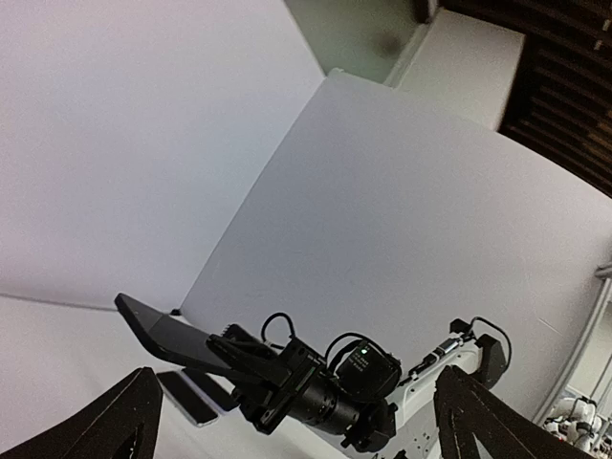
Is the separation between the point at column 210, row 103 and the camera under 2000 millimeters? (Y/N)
Y.
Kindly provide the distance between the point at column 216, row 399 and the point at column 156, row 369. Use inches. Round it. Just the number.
6
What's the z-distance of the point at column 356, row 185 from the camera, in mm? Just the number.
907
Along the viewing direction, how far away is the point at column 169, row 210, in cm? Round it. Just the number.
79
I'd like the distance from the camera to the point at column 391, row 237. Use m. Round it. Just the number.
0.84
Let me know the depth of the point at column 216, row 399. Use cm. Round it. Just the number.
63
